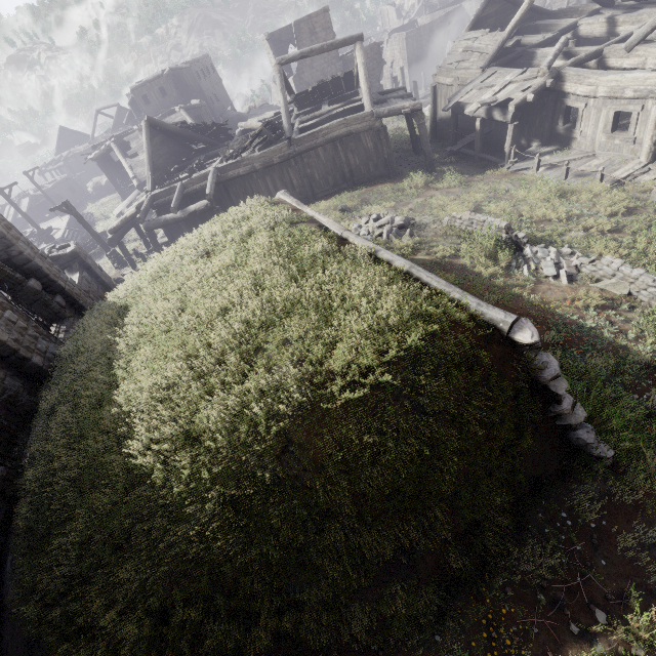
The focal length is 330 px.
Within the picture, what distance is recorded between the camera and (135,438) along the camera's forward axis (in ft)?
14.1

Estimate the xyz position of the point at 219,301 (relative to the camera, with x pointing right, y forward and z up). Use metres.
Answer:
(-1.77, 5.38, 0.43)

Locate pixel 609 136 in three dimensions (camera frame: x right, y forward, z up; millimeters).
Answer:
(12137, 14148, 8246)

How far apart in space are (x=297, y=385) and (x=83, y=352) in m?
4.91

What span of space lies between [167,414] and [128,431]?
2.58 ft

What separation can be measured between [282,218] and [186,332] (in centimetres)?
377

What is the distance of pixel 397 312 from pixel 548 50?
72.3 ft

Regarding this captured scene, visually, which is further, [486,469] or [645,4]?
[645,4]

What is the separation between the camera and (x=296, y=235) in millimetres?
6602

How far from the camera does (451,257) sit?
1103cm

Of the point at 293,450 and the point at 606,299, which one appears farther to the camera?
the point at 606,299

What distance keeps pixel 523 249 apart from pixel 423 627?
10.4m

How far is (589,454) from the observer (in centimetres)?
487

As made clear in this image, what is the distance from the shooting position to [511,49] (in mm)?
19156

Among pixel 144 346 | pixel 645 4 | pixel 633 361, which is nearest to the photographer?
pixel 144 346

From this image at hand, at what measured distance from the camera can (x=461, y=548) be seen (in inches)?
168

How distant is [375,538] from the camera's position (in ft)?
13.0

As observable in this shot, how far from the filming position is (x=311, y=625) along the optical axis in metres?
3.77

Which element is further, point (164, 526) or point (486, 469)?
point (486, 469)

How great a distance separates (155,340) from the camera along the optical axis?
5562 millimetres

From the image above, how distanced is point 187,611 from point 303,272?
4.65 metres

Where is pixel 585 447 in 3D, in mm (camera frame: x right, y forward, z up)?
(3893, 4953, -1803)

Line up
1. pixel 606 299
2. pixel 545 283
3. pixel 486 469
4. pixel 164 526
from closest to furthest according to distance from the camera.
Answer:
pixel 164 526, pixel 486 469, pixel 606 299, pixel 545 283
